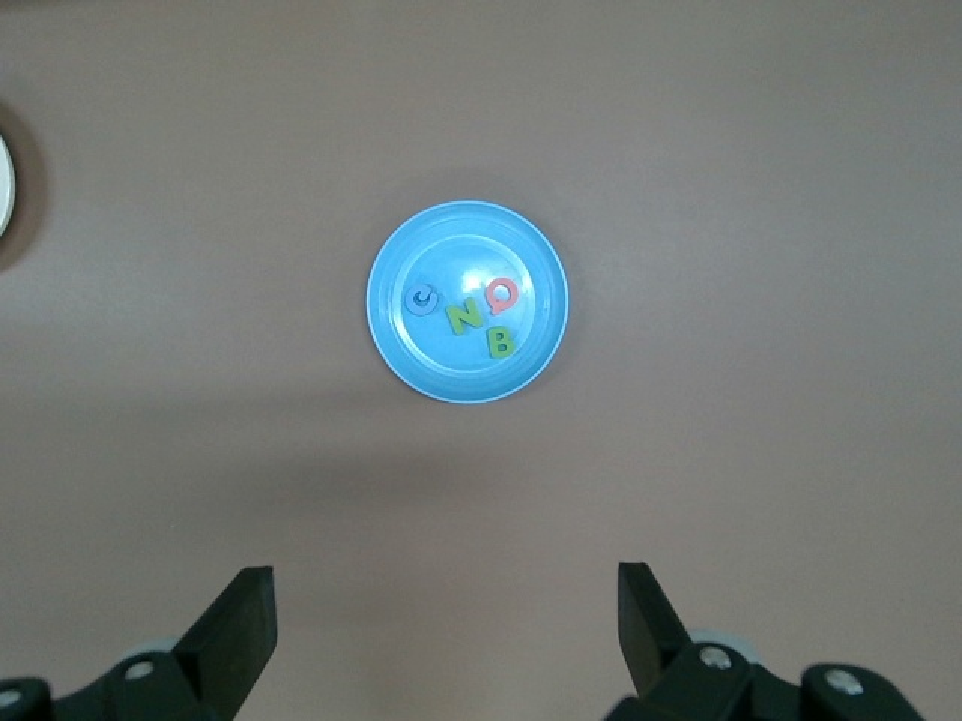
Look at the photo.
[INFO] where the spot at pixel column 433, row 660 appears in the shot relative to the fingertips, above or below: below
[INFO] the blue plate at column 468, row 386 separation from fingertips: 0.419 m
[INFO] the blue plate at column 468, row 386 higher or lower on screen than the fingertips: higher
